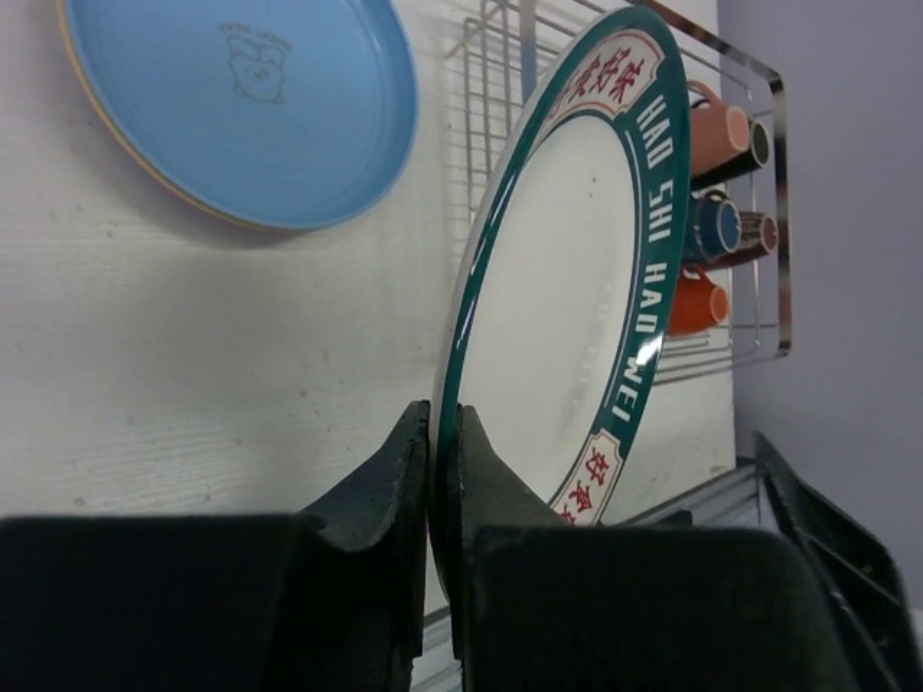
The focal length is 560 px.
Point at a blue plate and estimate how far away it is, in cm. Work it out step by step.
Pixel: (270, 108)
Opposite edges: (101, 114), (416, 114)
Apparent size = 416 − 101 = 315 px
Actual size ≈ 18.6 cm
Depth = focal length × actual size ÷ apparent size = 560 × 18.6 ÷ 315 = 33.1 cm
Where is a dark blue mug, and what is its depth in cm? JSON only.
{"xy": [713, 222], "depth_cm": 52.2}
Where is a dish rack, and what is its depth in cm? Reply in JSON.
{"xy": [534, 25], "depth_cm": 35.7}
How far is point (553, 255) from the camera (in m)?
0.206
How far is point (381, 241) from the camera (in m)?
0.411
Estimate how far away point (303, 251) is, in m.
0.373
